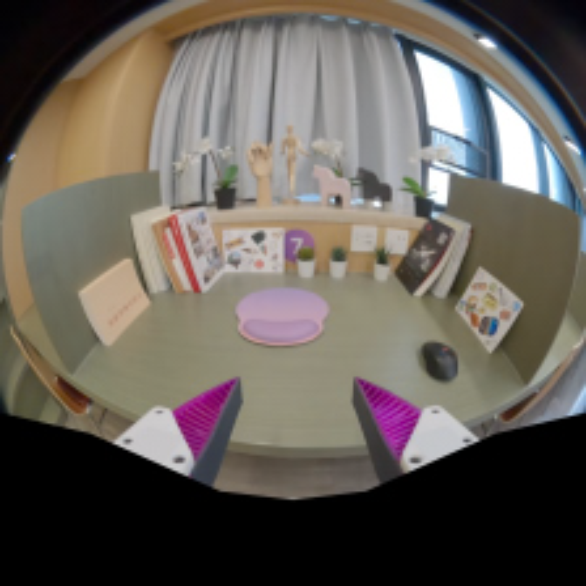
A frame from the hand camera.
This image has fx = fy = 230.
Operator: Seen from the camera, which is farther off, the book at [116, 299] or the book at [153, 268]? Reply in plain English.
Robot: Of the book at [116, 299] and the book at [153, 268], the more remote from the camera is the book at [153, 268].
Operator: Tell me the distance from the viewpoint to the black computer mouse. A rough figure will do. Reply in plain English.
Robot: Along the camera's viewing axis, the black computer mouse is 345 millimeters out.
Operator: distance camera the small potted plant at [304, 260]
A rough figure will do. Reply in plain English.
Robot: The depth of the small potted plant at [304, 260] is 724 millimeters.
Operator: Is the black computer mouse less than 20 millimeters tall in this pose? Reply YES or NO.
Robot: NO
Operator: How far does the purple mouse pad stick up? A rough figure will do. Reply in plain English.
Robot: The purple mouse pad stands 22 millimeters high.
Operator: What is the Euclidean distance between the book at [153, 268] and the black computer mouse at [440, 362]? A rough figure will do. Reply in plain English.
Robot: Straight-line distance, the book at [153, 268] to the black computer mouse at [440, 362]: 797 millimeters.
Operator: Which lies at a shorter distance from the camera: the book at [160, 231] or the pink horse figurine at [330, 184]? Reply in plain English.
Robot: Looking at the book at [160, 231] and the pink horse figurine at [330, 184], what sits nearer the lens is the book.
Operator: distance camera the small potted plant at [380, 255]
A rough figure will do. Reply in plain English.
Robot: In this image, the depth of the small potted plant at [380, 255] is roughly 708 millimeters.
